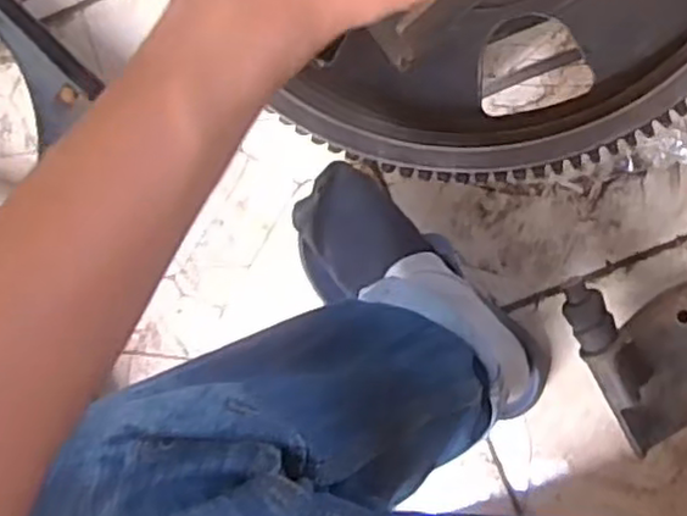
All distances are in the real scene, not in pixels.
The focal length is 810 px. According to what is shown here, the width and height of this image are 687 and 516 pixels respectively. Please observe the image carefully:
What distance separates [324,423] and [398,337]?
132 mm

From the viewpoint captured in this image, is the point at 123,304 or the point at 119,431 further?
the point at 119,431

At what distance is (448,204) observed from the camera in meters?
0.705

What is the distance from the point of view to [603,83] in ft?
1.166

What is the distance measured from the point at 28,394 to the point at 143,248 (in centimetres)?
5.3

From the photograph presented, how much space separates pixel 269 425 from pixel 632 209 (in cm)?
41.3

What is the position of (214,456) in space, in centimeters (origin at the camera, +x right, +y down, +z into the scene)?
(-4.5, 7.3, 33.8)

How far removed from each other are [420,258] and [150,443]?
0.348 meters

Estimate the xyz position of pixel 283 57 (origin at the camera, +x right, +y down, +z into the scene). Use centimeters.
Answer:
(-1.9, -6.7, 27.2)

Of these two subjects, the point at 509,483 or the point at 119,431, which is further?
the point at 509,483

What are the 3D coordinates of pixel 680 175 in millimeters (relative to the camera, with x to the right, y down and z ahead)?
(283, -68, 640)

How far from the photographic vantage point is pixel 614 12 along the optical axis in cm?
34.7

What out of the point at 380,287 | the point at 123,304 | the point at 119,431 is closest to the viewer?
the point at 123,304

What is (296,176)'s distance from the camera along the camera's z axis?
0.751 m

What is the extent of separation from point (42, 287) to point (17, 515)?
0.229ft

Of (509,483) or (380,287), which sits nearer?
(380,287)

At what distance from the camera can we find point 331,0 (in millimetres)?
268

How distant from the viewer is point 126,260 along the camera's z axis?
0.279 metres

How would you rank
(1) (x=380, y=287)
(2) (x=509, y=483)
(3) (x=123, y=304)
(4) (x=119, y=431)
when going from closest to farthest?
1. (3) (x=123, y=304)
2. (4) (x=119, y=431)
3. (1) (x=380, y=287)
4. (2) (x=509, y=483)

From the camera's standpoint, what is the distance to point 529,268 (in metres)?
0.692

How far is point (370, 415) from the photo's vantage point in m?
0.443

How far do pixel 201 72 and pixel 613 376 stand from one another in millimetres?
485

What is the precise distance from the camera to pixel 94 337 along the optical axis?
11.30 inches
